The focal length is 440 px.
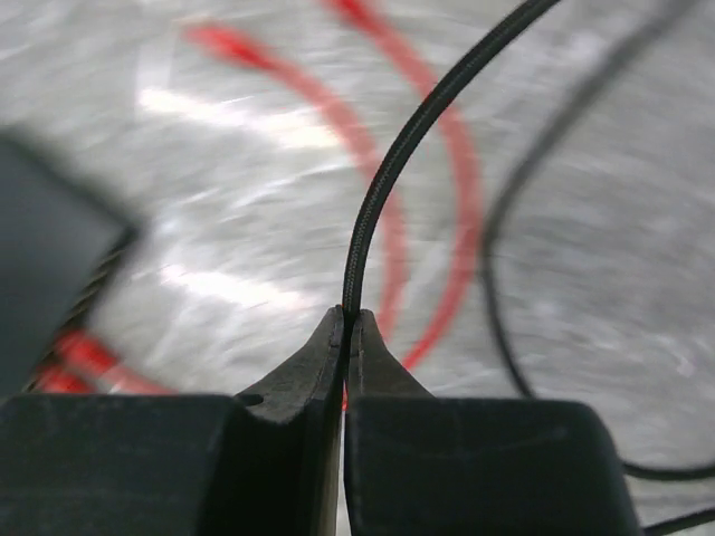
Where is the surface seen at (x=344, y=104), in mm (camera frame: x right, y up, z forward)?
(-12, 89, 243)

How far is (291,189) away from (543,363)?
0.591 ft

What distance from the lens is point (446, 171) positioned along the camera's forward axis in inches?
9.61

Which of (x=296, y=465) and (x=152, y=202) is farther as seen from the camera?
(x=152, y=202)

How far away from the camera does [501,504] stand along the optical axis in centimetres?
2.9

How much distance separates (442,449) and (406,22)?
0.809 ft

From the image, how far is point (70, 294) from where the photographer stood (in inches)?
9.95

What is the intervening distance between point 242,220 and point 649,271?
23.4cm

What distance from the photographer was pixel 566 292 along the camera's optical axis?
25.0 centimetres

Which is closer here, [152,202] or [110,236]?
[110,236]

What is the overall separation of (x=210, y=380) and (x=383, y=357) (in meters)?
0.22

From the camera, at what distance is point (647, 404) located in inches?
10.15

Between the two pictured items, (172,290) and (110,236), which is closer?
(110,236)

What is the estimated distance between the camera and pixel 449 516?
29 millimetres

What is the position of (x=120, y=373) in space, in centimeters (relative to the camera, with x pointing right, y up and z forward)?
(-16.2, -7.1, 28.8)

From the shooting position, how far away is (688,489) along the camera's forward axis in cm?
26.4

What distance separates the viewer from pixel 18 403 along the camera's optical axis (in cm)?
3.4
